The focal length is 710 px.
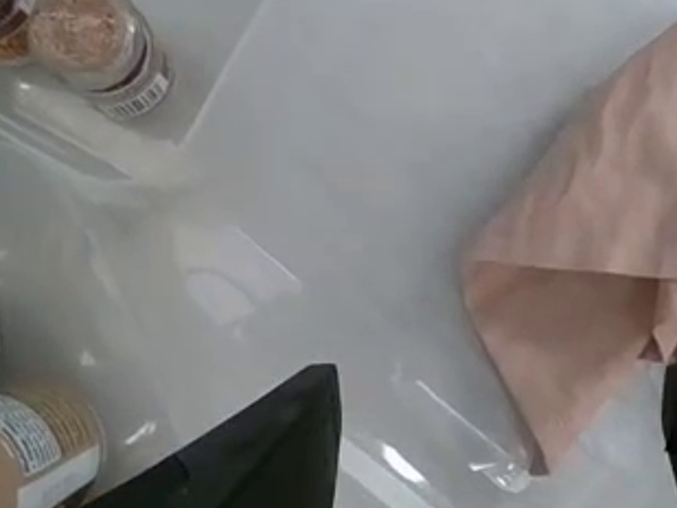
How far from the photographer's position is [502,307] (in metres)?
0.302

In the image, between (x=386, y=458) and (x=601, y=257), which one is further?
(x=386, y=458)

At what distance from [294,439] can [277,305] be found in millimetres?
236

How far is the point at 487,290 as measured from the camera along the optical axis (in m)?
0.302

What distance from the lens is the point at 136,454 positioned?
1.032 feet

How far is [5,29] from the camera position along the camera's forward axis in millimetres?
291

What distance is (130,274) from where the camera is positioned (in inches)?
12.61

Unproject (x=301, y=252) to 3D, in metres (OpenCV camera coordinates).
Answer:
(-0.015, 0.000, 0.320)

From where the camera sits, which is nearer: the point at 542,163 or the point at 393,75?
the point at 542,163

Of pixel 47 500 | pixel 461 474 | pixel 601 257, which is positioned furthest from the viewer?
pixel 461 474

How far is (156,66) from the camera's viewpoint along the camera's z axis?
295mm

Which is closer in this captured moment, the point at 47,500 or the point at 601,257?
the point at 47,500

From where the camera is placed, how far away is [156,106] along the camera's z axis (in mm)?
325

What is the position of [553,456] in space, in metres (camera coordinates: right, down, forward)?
(0.090, 0.085, 0.286)

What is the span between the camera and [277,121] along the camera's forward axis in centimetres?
32.4

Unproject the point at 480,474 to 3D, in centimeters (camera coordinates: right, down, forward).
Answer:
(6.4, 9.9, 31.2)

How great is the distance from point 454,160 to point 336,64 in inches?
2.70

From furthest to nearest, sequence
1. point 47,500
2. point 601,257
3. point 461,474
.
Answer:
point 461,474 → point 601,257 → point 47,500

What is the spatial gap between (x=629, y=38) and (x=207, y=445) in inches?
12.39

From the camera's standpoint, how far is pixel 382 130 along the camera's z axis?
1.061ft

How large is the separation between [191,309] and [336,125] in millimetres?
102

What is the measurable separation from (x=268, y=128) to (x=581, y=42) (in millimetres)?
151
